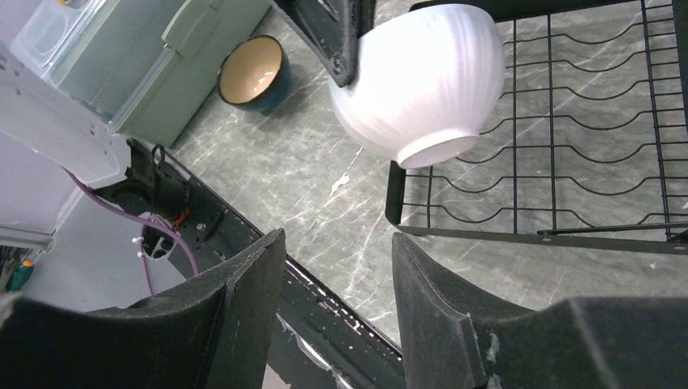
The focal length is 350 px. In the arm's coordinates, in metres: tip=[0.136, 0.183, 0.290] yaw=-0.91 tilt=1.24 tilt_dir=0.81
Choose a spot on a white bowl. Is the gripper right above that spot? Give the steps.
White bowl: pixel (414, 107)
Spot straight below the gripper: (450, 286)
Gap right in the picture ≈ 0.028 m (measured in the arm's xy plane; from this camera angle, the point appears left of the landing spot)
Gap up in the picture ≈ 0.077 m
Picture right, in the arm's axes = (cos(yaw), sin(yaw)) = (cos(-0.91), sin(-0.91)) = (0.614, -0.790)
Picture up, in the arm's axes = (-sin(yaw), cos(yaw)) = (0.790, 0.614)
Move = gap right × picture right + gap up × picture up = 0.028 × (0.614, -0.790) + 0.077 × (0.790, 0.614) = (0.078, 0.025) m
Goal = tip + move = (0.136, 0.183) + (0.078, 0.025) = (0.214, 0.208) m
Distance to move = √(0.078² + 0.025²) = 0.082 m
Lined up (within 0.02 m)? 0.082 ≥ 0.02, so no
